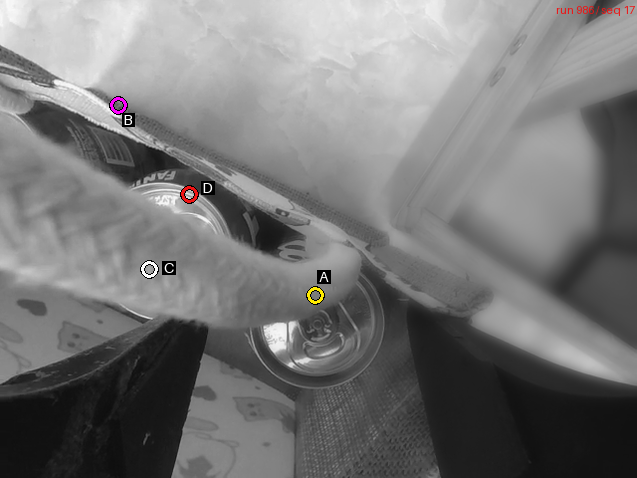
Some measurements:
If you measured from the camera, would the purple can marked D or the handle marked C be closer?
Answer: the handle
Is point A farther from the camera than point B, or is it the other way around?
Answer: point B
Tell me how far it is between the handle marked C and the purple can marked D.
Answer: 8.6 cm
